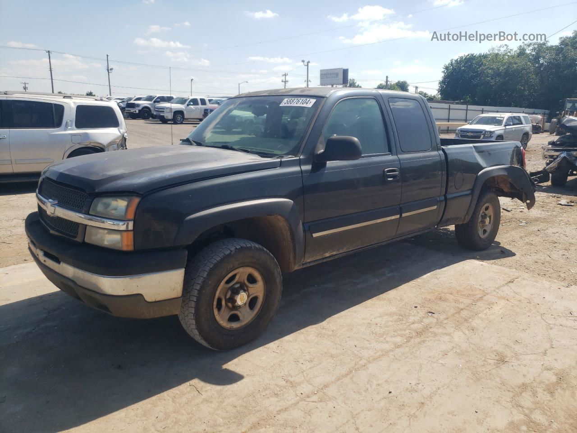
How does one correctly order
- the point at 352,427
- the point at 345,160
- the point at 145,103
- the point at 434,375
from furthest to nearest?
the point at 145,103, the point at 345,160, the point at 434,375, the point at 352,427

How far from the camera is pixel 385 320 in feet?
12.9

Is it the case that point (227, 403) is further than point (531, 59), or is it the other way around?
point (531, 59)

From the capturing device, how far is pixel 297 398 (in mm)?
2857

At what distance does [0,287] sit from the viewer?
446 centimetres

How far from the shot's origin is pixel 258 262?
132 inches

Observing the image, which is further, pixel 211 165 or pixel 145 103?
pixel 145 103

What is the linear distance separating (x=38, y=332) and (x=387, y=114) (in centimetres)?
366

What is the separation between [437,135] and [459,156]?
0.43 metres

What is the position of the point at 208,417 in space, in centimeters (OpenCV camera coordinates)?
(-47, 118, 267)

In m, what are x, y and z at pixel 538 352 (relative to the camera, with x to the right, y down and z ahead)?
(1.90, 1.03, 3.46)

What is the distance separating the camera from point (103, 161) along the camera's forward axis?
11.4 ft

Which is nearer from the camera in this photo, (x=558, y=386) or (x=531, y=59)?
(x=558, y=386)

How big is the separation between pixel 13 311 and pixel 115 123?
22.4ft

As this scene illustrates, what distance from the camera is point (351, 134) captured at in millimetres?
4191

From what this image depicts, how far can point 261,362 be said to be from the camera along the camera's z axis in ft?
10.7

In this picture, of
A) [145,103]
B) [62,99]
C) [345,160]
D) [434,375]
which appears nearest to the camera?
[434,375]

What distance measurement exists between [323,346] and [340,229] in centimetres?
103

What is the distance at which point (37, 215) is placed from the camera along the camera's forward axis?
3.71 m

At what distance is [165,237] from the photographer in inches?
114

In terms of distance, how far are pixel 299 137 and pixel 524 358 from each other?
2420 mm

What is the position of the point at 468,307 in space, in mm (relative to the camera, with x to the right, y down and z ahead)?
(1671, 845, 4238)

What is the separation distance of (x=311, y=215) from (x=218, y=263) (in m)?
0.98
